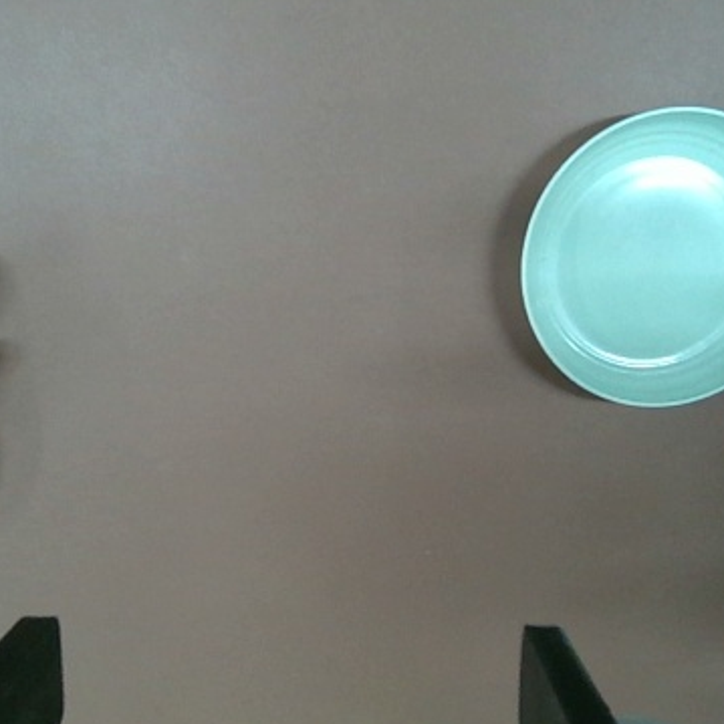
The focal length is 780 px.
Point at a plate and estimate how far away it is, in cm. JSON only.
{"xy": [672, 234], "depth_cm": 53.0}
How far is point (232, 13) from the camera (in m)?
0.490
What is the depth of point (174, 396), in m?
0.559
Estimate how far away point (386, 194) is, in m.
0.523
